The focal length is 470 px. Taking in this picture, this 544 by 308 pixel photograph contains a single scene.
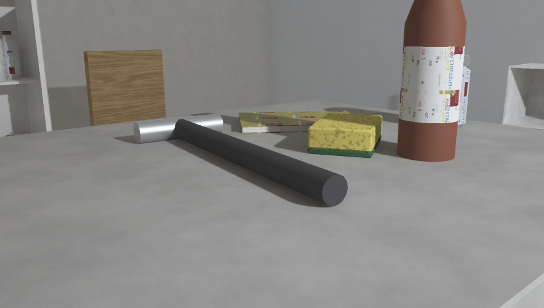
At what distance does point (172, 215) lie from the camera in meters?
0.340

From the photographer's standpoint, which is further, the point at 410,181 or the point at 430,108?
the point at 430,108

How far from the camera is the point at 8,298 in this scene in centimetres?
23.2

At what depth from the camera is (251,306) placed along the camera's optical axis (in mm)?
224

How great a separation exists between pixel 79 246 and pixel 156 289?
0.258 ft

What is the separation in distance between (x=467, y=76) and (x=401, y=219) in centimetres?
39.0

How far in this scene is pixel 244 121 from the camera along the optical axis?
66.4 centimetres

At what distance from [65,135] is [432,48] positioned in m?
0.465

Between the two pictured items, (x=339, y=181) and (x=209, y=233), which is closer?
(x=209, y=233)

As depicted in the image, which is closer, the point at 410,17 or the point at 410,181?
the point at 410,181

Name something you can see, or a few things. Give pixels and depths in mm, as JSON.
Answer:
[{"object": "sponge", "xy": [345, 135], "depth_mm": 502}, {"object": "hammer", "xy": [246, 155], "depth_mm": 437}, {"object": "book", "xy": [280, 121], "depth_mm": 663}]

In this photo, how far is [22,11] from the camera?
1.718 meters

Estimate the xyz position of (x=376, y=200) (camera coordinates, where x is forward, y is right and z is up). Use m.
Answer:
(0.370, 0.082, -0.036)

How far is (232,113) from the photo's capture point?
31.71 inches

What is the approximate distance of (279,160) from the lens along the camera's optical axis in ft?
1.307

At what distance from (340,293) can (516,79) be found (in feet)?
5.446

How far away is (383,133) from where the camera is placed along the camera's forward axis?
2.058 feet

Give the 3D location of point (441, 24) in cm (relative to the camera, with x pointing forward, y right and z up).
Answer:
(45.2, 16.2, 12.4)
